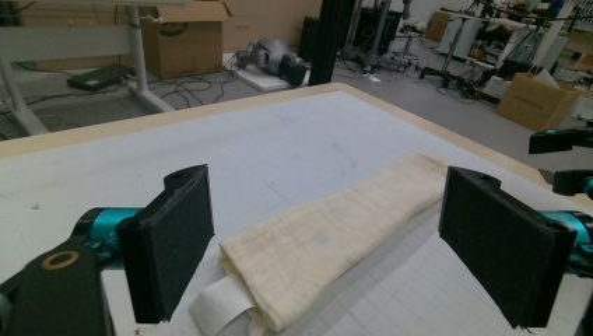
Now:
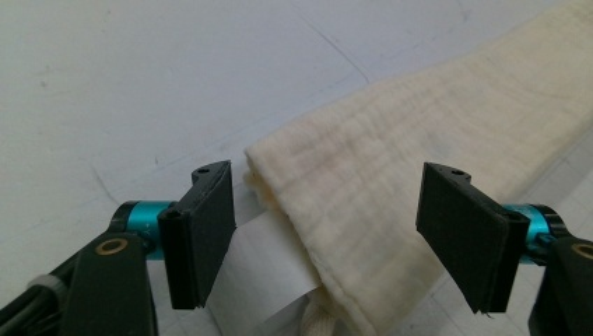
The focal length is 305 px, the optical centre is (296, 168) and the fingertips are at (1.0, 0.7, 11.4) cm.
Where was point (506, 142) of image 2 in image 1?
[357, 233]
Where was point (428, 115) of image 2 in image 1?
[318, 222]
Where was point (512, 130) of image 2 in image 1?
[361, 227]
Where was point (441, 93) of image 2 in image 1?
[325, 210]
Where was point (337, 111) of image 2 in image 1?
[267, 222]
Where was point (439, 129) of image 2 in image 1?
[323, 229]
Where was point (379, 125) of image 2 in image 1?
[289, 228]
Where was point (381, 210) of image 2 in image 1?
[289, 270]
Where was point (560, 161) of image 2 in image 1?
[402, 244]
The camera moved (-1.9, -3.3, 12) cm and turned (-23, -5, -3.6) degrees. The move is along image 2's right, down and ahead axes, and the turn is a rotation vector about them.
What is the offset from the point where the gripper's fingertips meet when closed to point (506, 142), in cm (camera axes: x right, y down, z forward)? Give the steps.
In image 1: (357, 233)
Lens distortion: small
Without the rotation = (357, 233) rotated by (23, 5, 3.6) degrees = (385, 114)
Parallax in x = 385 - 506 = -121 px
Pixels from centre = 385 - 296 = 89 px
Depth = (focal length * move right - pixels from centre * move ahead) / parallax = (305 * (-1.9) - 89 * 12) / (-121) = (-579.5 - 1068) / (-121) = -1647.5 / (-121) = 13.6 cm
Right of the camera = (x - centre x) * depth / focal length = (506 - 296) * 13.6 / 305 = 9.4 cm
Down from the camera = (y - centre y) * depth / focal length = (142 - 168) * 13.6 / 305 = -1.2 cm
From the fingertips = (right, down, depth) - fingertips = (9.4, -1.2, 13.6) - (1.0, 0.7, 11.4) = (8.4, -1.9, 2.2) cm
Is that point where the fingertips would close? no
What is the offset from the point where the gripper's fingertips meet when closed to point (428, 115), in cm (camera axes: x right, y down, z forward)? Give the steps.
In image 1: (318, 222)
Lens distortion: small
Without the rotation = (318, 222) rotated by (23, 5, 3.6) degrees = (346, 100)
Parallax in x = 346 - 428 = -82 px
Pixels from centre = 346 - 296 = 50 px
Depth = (focal length * move right - pixels from centre * move ahead) / parallax = (305 * (-1.9) - 50 * 12) / (-82) = (-579.5 - 600) / (-82) = -1179.5 / (-82) = 14.4 cm
Right of the camera = (x - centre x) * depth / focal length = (428 - 296) * 14.4 / 305 = 6.2 cm
Down from the camera = (y - centre y) * depth / focal length = (115 - 168) * 14.4 / 305 = -2.5 cm
From the fingertips = (right, down, depth) - fingertips = (6.2, -2.5, 14.4) - (1.0, 0.7, 11.4) = (5.2, -3.2, 3.0) cm
Is that point where the fingertips would close? no
